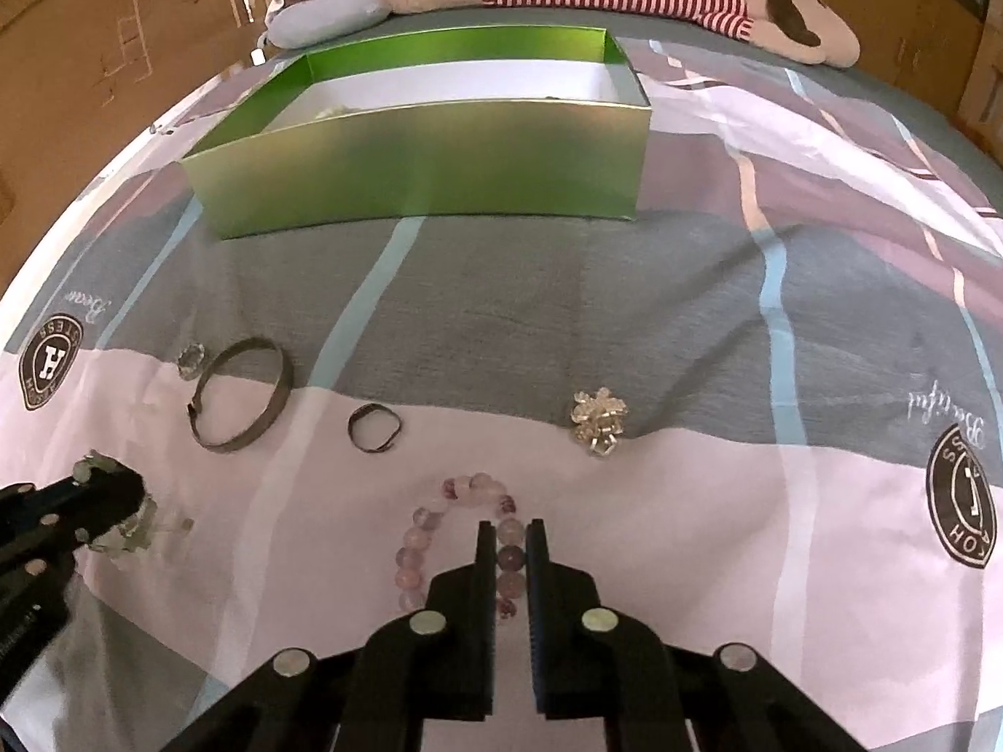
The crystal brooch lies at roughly 16.5 cm from the camera.
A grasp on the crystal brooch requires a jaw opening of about 2.0 cm.
